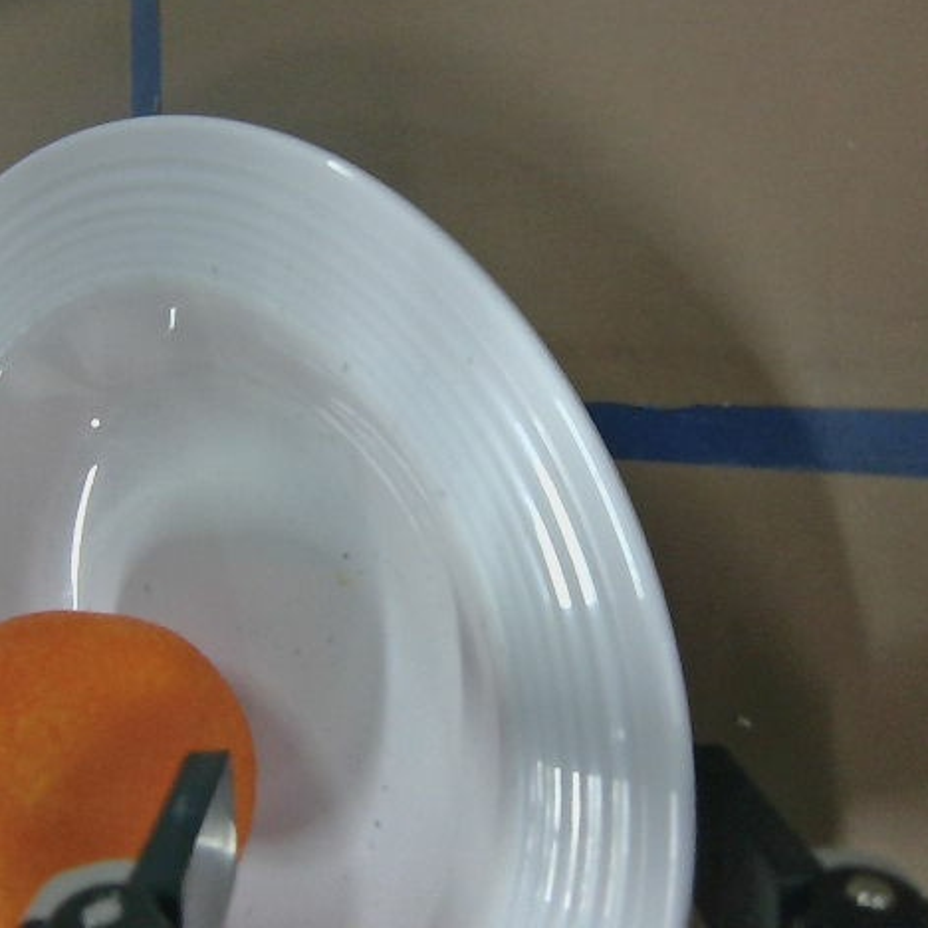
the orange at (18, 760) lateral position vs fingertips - 75 millimetres to the left.
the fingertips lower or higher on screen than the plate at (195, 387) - Lower.
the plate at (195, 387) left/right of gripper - Left.
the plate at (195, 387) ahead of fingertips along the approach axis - 41 millimetres.
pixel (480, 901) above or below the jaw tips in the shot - Below.
